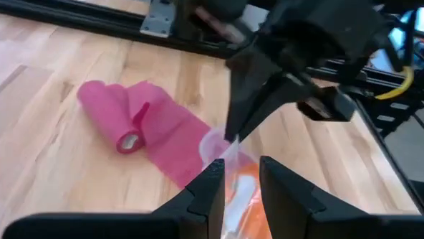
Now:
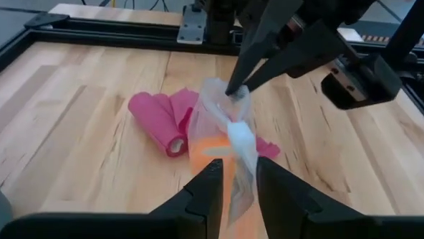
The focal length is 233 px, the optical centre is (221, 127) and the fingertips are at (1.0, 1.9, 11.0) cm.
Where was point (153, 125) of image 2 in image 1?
[104, 117]
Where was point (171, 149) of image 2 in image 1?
[123, 145]
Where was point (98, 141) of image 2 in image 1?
[35, 131]
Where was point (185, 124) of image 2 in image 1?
[140, 119]
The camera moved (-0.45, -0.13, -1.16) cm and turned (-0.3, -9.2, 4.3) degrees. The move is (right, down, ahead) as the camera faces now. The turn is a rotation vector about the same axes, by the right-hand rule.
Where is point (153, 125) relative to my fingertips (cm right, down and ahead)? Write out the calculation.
Same point in image 1: (104, 117)
Lens distortion: small
Without the rotation = (104, 117) rotated by (0.3, 9.2, -4.3) degrees = (147, 123)
Shift in x = 147 - 153 = -6 px, too small to triangulate
Depth: about 29.4 cm
Right of the camera = (x - centre x) * depth / focal length = (153 - 221) * 29.4 / 233 = -8.6 cm
Down from the camera = (y - centre y) * depth / focal length = (125 - 127) * 29.4 / 233 = -0.3 cm
Offset = (right, down, depth) - fingertips = (-8.6, -0.3, 29.4) - (1.0, 1.9, 11.0) = (-9.6, -2.2, 18.4) cm
Between the fingers? no
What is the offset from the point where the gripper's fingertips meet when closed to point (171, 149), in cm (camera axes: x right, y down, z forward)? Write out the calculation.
Same point in image 1: (123, 145)
Lens distortion: small
Without the rotation = (123, 145) rotated by (0.3, 9.2, -4.3) degrees = (166, 148)
Shift in x = 166 - 171 = -5 px, too small to triangulate
Depth: about 28.5 cm
Right of the camera = (x - centre x) * depth / focal length = (171 - 221) * 28.5 / 233 = -6.1 cm
Down from the camera = (y - centre y) * depth / focal length = (149 - 127) * 28.5 / 233 = 2.7 cm
Offset = (right, down, depth) - fingertips = (-6.1, 2.7, 28.5) - (1.0, 1.9, 11.0) = (-7.1, 0.8, 17.5) cm
Between the fingers? no
